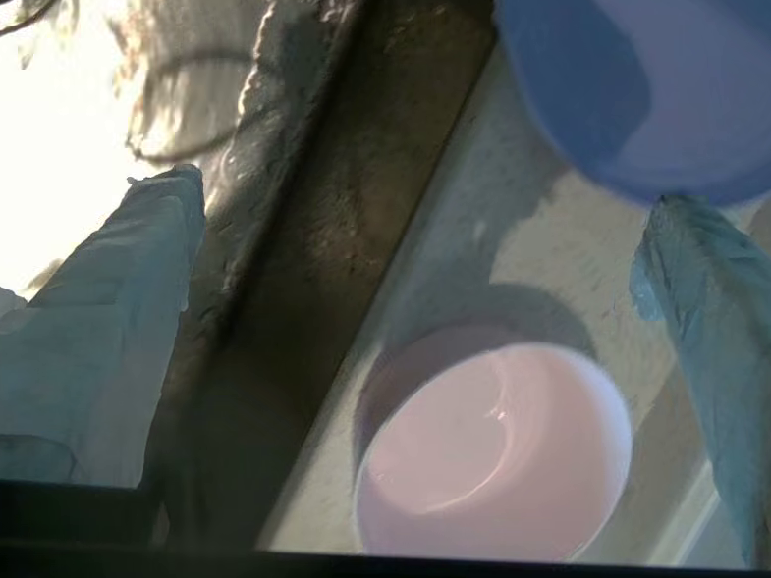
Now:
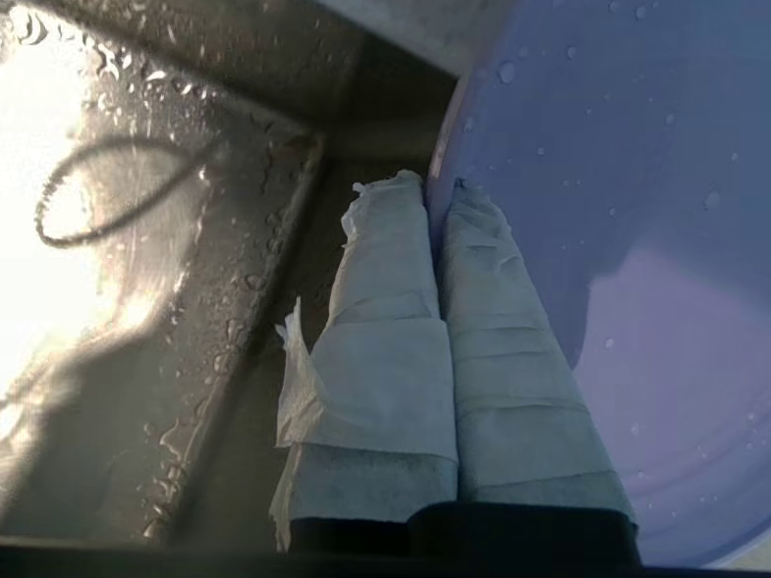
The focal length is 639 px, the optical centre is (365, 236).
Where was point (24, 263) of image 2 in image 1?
[106, 59]
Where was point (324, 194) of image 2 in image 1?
[376, 13]
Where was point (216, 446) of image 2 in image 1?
[269, 244]
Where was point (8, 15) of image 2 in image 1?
out of view
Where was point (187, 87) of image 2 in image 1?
out of view
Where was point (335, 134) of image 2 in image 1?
out of view
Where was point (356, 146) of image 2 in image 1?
out of view
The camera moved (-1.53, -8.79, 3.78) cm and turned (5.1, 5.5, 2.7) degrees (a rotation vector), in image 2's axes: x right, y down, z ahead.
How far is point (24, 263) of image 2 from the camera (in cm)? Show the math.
Match in image 1: (106, 59)
Lens distortion: small
Corrected for the turn = (106, 59) rotated by (-5.1, -5.5, -2.7) degrees = (30, 126)
Parallax in y = 126 - 263 = -137 px
Pixels from centre = 126 - 236 = -110 px
Depth = (focal length × move down - pixels from centre × move ahead) / parallax = (639 × (-8.79) - (-110) × 3.78) / (-137) = (-5616.81 - (-415.8)) / (-137) = -5201.01 / (-137) = 38.0 cm
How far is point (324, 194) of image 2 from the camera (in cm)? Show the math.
Match in image 1: (376, 13)
Lens distortion: small
Corrected for the turn = (376, 13) rotated by (-5.1, -5.5, -2.7) degrees = (306, 76)
Parallax in y = 76 - 194 = -118 px
Pixels from centre = 76 - 236 = -160 px
Depth = (focal length × move down - pixels from centre × move ahead) / parallax = (639 × (-8.79) - (-160) × 3.78) / (-118) = (-5616.81 - (-604.8)) / (-118) = -5012.01 / (-118) = 42.5 cm
